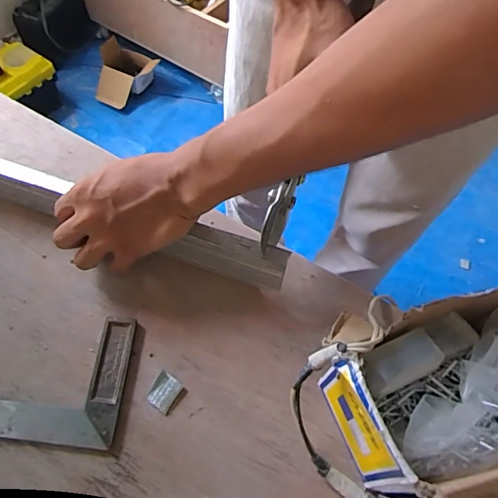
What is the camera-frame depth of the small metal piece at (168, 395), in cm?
34.2
